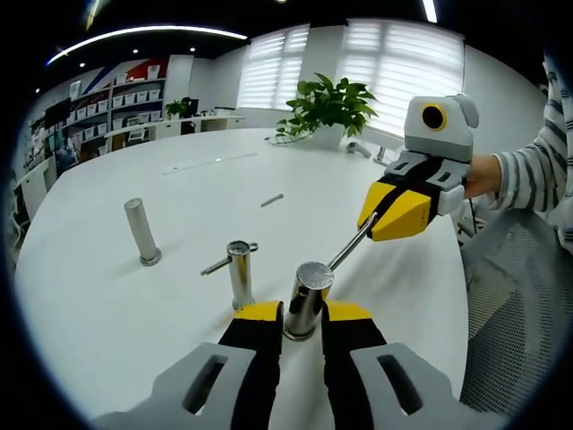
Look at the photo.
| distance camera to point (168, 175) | 33 centimeters |
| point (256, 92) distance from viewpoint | 313 centimeters |
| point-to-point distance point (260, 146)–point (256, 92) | 343 centimeters |
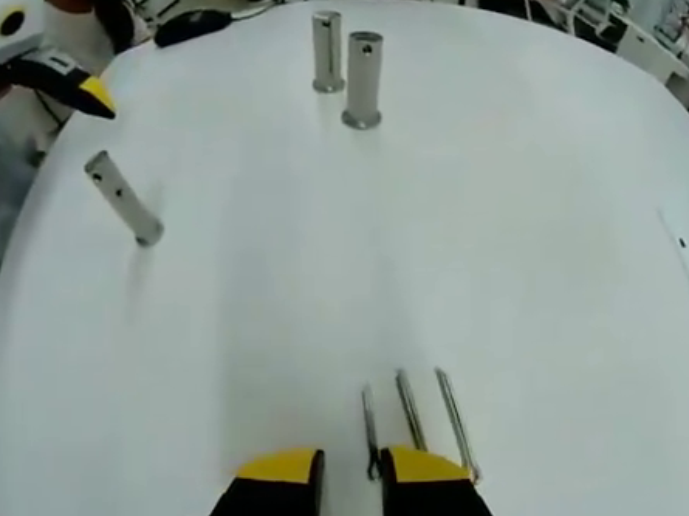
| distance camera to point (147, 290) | 15 centimeters |
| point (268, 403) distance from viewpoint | 12 centimeters |
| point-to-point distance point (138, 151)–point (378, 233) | 20 centimeters |
